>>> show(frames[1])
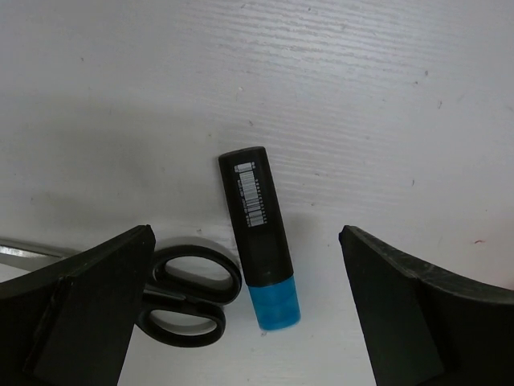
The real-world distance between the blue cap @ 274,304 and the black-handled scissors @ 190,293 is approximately 1.9 inches.
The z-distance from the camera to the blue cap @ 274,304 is 6.8 inches.
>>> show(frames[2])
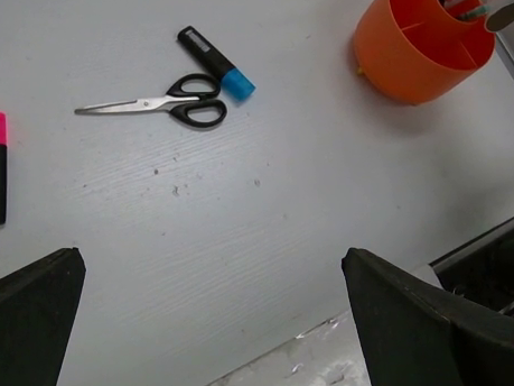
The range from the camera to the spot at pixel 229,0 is 21.4 inches.
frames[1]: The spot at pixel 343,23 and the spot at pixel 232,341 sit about 7.4 inches from each other.
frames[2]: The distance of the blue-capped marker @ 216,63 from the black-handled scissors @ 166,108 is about 3.1 inches.
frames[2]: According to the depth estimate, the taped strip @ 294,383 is 16.2 inches from the camera.
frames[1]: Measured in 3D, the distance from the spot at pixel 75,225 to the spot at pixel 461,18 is 8.6 inches.
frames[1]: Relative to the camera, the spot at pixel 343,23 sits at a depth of 5.8 inches.
